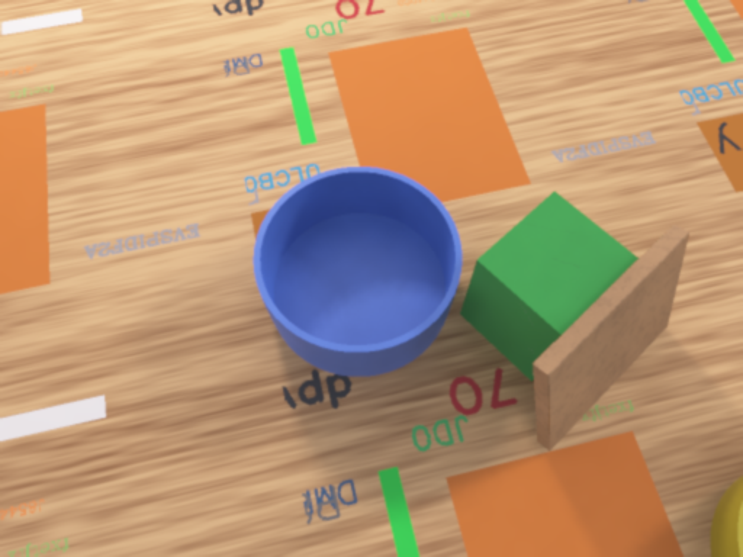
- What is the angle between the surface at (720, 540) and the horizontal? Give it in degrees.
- 83°
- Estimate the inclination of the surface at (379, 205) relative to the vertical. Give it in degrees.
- 3°
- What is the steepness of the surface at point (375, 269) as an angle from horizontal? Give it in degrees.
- 0°
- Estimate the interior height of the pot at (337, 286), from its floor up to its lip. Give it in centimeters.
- 4.1 cm
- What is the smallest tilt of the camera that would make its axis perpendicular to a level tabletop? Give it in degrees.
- 25°
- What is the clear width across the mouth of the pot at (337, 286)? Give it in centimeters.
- 9.8 cm
